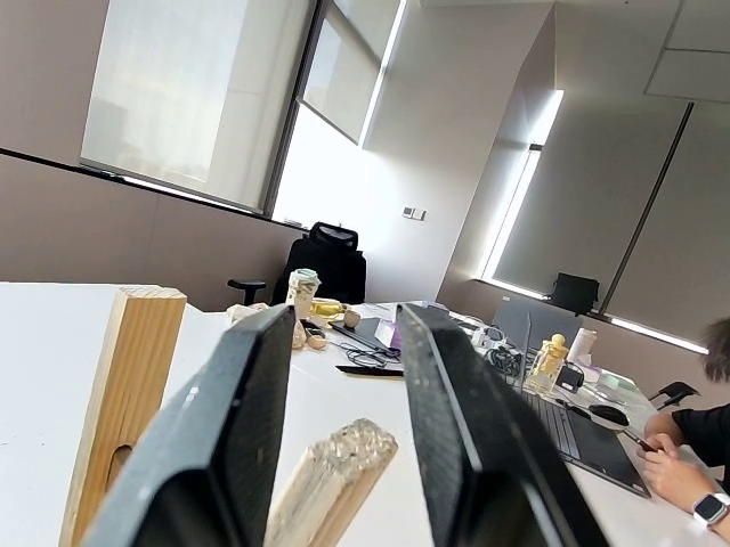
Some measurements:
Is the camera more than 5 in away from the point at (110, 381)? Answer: yes
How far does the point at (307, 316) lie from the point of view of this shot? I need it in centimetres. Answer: About 93.4 cm from the camera.
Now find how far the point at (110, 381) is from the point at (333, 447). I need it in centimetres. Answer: They're about 14.8 cm apart.
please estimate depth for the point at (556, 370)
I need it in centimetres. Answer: About 103.5 cm from the camera.
